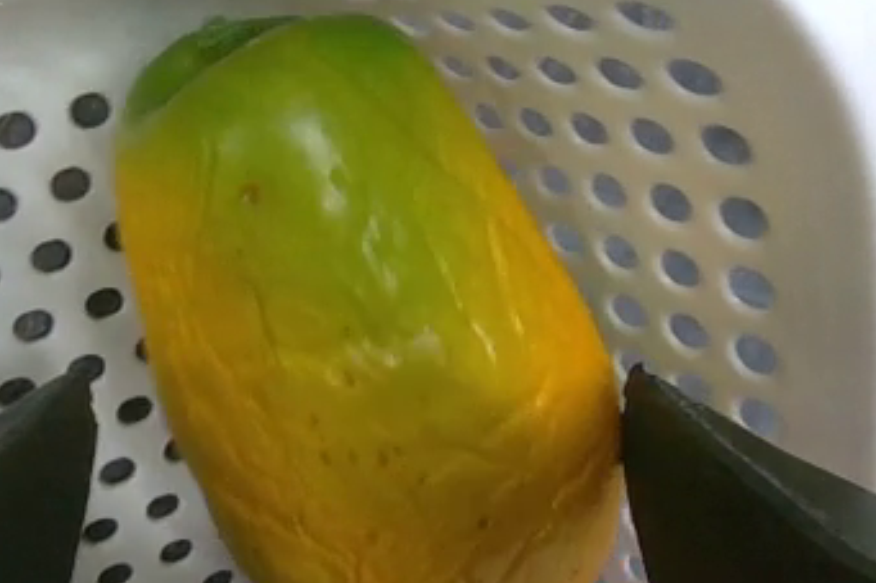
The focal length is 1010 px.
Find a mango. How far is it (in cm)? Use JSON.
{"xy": [381, 363], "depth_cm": 12.3}
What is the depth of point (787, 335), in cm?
14.0
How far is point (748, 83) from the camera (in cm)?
11.7
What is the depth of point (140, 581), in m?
0.188
